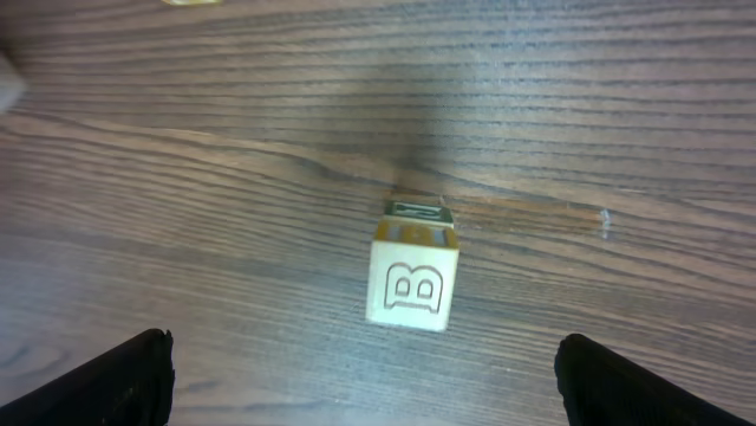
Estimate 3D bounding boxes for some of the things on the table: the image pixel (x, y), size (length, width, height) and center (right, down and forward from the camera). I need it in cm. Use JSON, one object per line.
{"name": "white letter block", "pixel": [415, 250], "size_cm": [3.4, 2.9, 9.2], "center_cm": [1.6, 1.2, 17.3]}

